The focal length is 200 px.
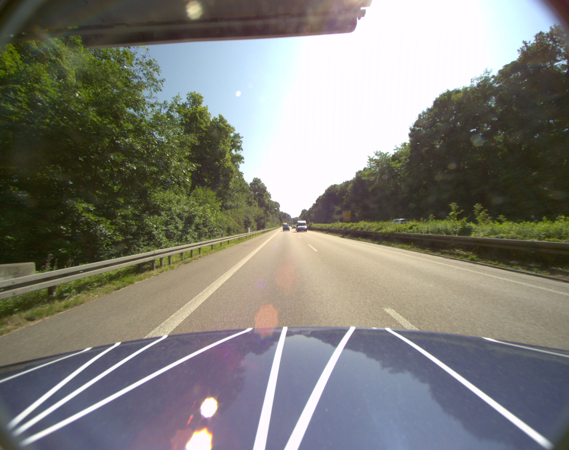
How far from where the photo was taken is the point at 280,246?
15402 millimetres

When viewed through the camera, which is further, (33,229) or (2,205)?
(33,229)

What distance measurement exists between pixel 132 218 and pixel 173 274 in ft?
14.3

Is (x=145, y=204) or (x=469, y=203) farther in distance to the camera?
(x=469, y=203)

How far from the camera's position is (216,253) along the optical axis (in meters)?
12.6

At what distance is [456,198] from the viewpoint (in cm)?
2761

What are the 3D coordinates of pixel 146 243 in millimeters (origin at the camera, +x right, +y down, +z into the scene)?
(-6921, 825, 9980)

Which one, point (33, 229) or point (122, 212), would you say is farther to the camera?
point (122, 212)

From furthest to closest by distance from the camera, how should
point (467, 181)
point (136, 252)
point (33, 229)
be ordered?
point (467, 181), point (136, 252), point (33, 229)

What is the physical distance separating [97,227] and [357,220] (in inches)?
2811

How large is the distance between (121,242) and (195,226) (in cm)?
796

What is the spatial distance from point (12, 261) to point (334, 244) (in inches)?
624

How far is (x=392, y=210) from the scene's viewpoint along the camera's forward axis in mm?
44591

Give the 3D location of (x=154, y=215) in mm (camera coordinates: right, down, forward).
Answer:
(-7305, -650, 11169)

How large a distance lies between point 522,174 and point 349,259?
2602 centimetres

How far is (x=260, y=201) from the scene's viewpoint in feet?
247

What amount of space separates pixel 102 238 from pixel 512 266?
13412 millimetres

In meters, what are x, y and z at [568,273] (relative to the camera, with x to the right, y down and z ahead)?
(7.27, 1.18, 5.14)

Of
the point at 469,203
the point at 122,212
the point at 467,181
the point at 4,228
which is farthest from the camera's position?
the point at 467,181

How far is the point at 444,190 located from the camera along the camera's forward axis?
96.3 ft

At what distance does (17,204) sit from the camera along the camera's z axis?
6363 millimetres

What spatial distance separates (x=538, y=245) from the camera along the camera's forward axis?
5.91m

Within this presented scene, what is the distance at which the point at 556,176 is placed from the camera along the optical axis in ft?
59.9
